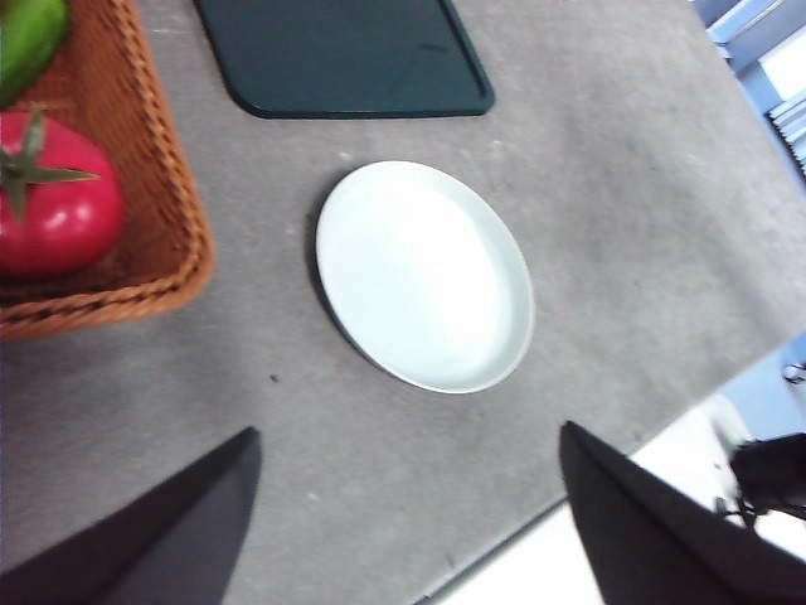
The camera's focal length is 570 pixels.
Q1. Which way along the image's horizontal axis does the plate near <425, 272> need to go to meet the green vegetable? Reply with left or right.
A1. Left

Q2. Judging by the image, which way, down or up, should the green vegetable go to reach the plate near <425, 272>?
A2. Down

